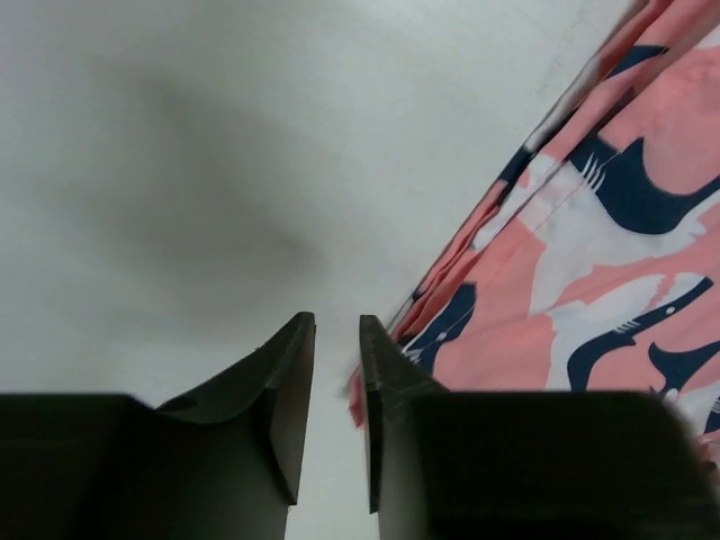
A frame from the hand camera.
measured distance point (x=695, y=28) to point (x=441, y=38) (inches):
3.7
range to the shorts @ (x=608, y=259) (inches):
8.7
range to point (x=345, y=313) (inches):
8.2
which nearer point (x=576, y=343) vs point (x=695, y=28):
point (x=695, y=28)
